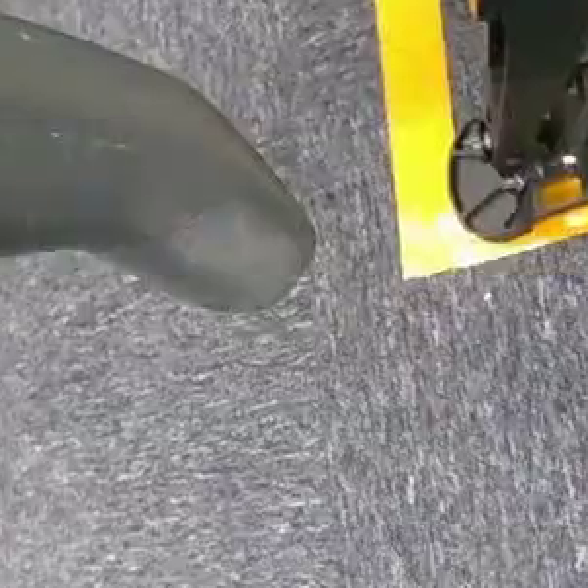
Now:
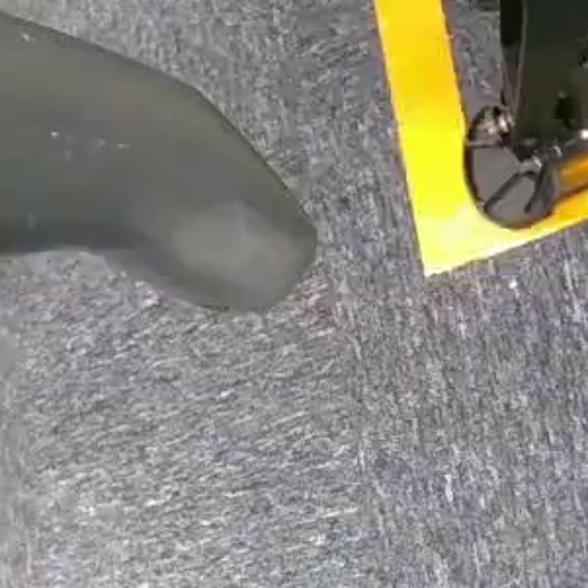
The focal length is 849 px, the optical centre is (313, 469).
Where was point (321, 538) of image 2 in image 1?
[285, 526]
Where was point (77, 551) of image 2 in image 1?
[48, 517]
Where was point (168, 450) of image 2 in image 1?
[143, 426]
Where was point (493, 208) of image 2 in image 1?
[474, 219]
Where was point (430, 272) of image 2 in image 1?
[409, 276]
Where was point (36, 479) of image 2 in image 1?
[11, 443]
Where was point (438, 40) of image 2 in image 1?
[435, 44]
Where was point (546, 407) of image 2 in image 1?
[509, 419]
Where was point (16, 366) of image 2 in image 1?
out of view
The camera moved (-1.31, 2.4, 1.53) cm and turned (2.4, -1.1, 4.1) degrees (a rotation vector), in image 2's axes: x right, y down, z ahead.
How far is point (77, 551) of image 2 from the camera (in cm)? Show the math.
Same point in image 1: (48, 517)
Lens distortion: small
Corrected for the turn = (48, 517) rotated by (-2.4, 1.1, -4.1) degrees = (70, 571)
Disparity in y = 571 - 551 = 20 px
Pixels from centre = 571 - 469 = 102 px
Depth = (focal length * move down - pixels from centre * move ahead) / disparity = (849 * 2.4 - 102 * 1.53) / 20 = (2037.6 - 156.06) / 20 = 1881.54 / 20 = 94.1 cm
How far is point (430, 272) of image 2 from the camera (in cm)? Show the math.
Same point in image 1: (409, 276)
Lens distortion: small
Corrected for the turn = (409, 276) rotated by (-2.4, 1.1, -4.1) degrees = (412, 306)
Disparity in y = 306 - 272 = 34 px
Pixels from centre = 306 - 469 = -163 px
Depth = (focal length * move down - pixels from centre * move ahead) / disparity = (849 * 2.4 - (-163) * 1.53) / 34 = (2037.6 - (-249.39)) / 34 = 2286.99 / 34 = 67.3 cm
